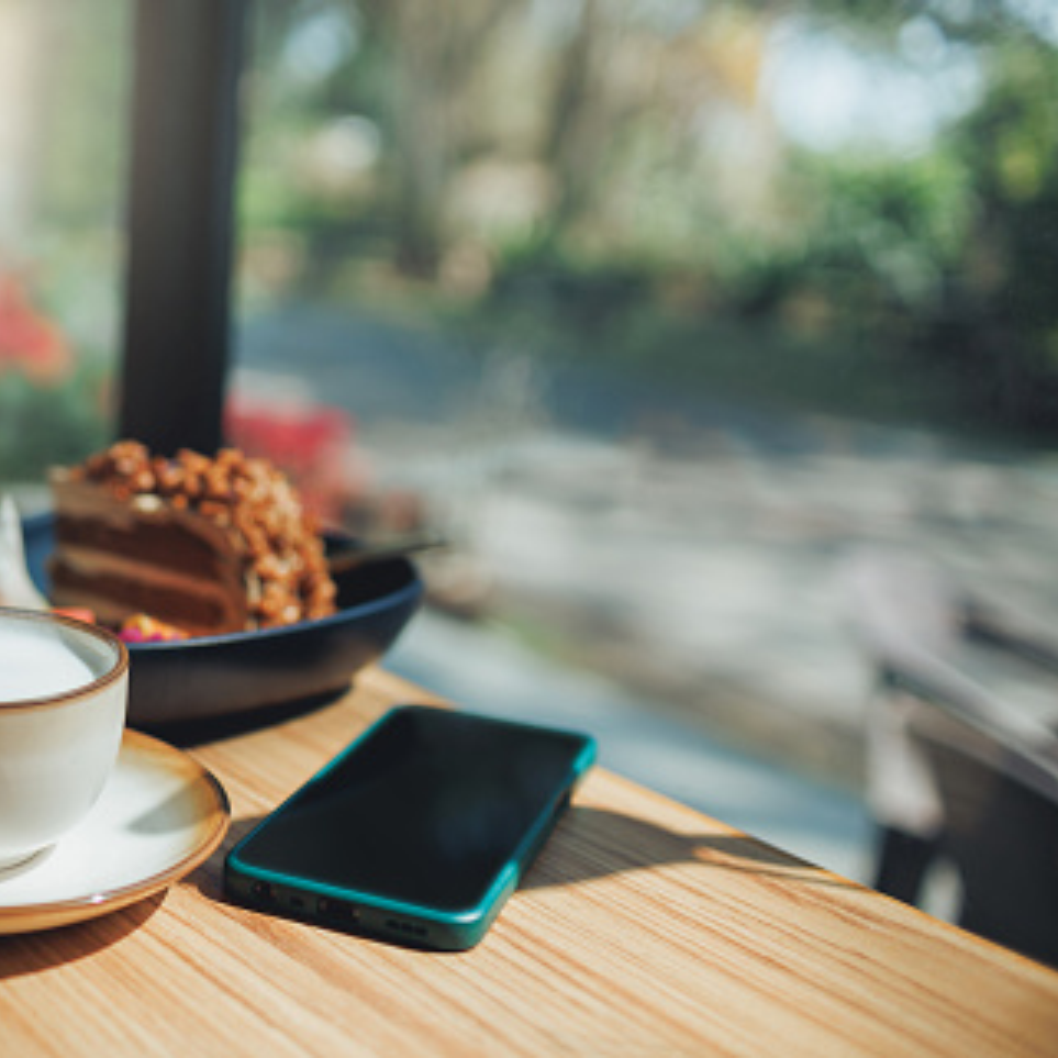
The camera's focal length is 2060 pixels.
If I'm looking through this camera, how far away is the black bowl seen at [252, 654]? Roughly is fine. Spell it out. seventy-one centimetres
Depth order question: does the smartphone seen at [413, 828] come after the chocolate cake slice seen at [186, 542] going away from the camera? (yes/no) no
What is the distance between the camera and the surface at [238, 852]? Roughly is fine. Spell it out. sixty-one centimetres
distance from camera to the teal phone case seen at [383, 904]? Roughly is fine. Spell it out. fifty-nine centimetres
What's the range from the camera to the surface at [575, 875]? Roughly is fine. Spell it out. sixty-four centimetres
